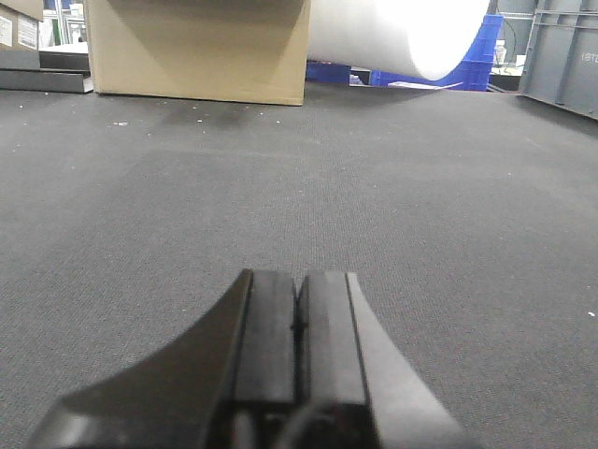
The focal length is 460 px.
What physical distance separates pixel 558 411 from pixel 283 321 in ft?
0.810

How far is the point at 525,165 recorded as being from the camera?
2.316ft

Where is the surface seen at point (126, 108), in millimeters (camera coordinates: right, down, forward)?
(-304, -177, 875)

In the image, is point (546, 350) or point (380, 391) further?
point (546, 350)

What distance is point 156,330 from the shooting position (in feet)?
0.994

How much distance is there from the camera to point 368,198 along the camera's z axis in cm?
53.8

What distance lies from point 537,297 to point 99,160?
1.716 feet

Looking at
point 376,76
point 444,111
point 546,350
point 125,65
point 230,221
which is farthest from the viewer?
point 376,76

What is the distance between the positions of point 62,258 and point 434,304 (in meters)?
0.298

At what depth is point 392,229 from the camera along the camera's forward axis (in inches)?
18.36

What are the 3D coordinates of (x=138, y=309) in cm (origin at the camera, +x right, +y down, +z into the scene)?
(-10.4, 7.4, 32.3)

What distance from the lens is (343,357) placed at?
0.081 m

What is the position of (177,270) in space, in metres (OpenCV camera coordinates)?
(-0.088, 0.055, 0.372)

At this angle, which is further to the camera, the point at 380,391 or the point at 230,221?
the point at 230,221

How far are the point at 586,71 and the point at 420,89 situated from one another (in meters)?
0.383

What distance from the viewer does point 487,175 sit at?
0.645 meters

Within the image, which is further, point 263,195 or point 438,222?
point 263,195

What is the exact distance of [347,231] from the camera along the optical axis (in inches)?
17.95

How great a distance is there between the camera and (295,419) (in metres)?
0.072

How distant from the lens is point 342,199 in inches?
20.88

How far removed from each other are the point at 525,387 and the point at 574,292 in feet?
0.464

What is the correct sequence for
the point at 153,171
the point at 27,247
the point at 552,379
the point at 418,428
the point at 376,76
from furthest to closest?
1. the point at 376,76
2. the point at 153,171
3. the point at 27,247
4. the point at 552,379
5. the point at 418,428

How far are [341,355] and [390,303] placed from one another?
281mm
